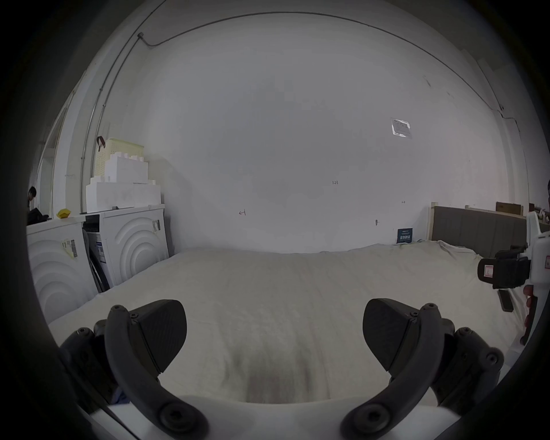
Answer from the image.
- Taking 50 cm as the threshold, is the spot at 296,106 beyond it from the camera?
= Yes
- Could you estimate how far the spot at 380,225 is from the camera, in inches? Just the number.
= 42.0
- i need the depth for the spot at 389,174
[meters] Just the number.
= 1.018
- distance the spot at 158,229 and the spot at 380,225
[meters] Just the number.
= 1.621
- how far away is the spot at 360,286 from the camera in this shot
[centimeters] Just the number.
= 54.7
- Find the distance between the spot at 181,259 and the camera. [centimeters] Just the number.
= 85.4
